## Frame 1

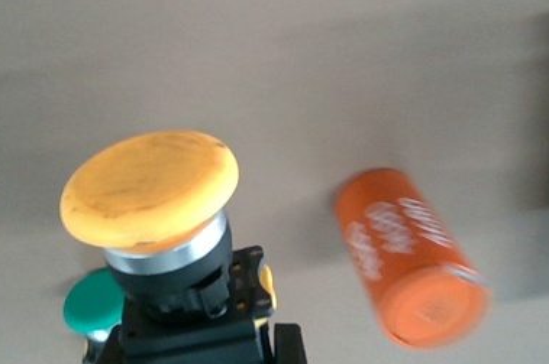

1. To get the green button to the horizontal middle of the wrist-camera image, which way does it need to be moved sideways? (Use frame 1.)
right
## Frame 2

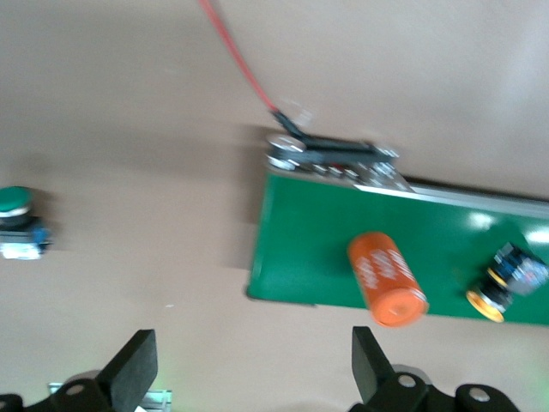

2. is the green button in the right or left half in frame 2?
left
